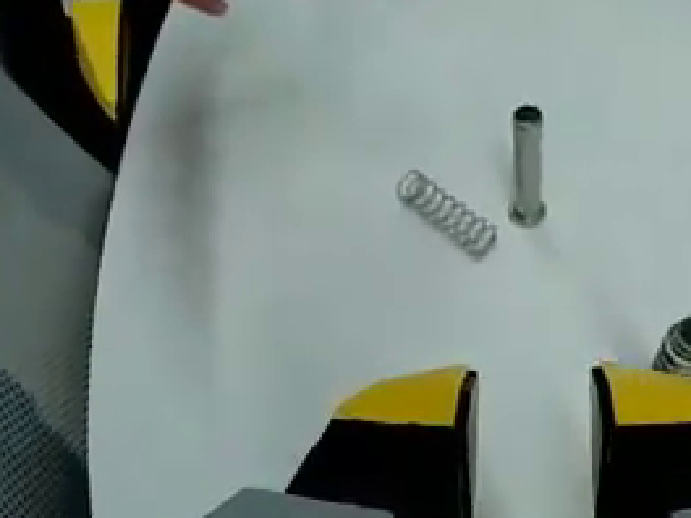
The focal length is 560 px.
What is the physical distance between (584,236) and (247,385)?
155 millimetres

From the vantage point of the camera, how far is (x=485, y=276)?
0.734 feet

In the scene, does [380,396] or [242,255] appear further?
[242,255]

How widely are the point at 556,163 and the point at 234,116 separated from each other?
19.3cm

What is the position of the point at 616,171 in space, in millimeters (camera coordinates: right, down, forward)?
(128, -39, 238)

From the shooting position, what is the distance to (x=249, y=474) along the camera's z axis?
0.645 feet

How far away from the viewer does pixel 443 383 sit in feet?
0.36

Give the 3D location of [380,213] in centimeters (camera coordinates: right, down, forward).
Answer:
(1.6, -2.1, 25.7)

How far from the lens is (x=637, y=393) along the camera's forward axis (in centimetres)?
9.1

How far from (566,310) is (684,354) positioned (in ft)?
0.25

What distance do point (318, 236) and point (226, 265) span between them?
0.05m

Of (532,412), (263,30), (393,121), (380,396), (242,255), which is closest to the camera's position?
(380,396)

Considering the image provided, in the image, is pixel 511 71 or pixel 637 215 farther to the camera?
pixel 511 71

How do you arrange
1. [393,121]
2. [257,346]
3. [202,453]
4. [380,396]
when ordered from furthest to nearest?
1. [393,121]
2. [257,346]
3. [202,453]
4. [380,396]

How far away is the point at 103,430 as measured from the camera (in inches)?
8.66

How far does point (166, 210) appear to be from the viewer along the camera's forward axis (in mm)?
291

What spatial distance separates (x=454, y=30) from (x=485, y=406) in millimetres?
255

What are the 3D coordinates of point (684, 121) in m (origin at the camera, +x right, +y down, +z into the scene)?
(0.177, -0.068, 0.245)

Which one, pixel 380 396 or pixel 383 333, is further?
pixel 383 333

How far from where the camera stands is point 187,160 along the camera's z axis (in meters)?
0.31

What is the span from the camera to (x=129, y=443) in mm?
214

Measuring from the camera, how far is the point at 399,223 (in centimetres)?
25.1

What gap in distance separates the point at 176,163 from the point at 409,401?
25.1 centimetres
